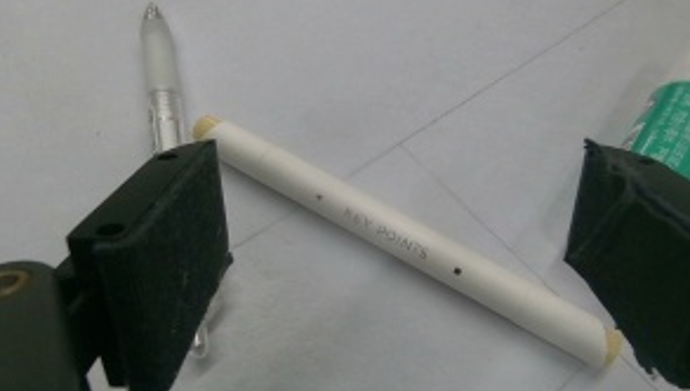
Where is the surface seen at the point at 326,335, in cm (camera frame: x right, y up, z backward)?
(-0.5, -4.0, -14.5)

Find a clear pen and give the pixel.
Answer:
[163, 88]

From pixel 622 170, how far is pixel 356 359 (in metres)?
0.09

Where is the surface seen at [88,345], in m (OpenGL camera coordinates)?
(-0.038, -0.022, -0.075)

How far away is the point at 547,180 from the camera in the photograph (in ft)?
0.58

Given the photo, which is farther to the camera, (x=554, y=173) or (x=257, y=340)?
(x=554, y=173)

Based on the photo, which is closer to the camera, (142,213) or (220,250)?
(142,213)

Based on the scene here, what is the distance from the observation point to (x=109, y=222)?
7.8 cm

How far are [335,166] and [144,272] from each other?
10.8 centimetres

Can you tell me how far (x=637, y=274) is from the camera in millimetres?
82

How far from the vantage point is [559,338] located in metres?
0.14

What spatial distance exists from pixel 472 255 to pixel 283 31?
4.91 inches

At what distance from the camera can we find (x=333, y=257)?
6.25 inches

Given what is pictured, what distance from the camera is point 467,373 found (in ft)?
0.46

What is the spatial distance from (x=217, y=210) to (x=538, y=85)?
0.477 ft

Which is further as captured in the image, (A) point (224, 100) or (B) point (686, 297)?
(A) point (224, 100)

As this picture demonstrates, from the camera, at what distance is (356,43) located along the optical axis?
0.21m

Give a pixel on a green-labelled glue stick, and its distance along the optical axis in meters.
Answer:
[686, 107], 0.161 meters

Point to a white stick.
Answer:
(408,243)

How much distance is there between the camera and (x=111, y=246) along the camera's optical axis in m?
0.07
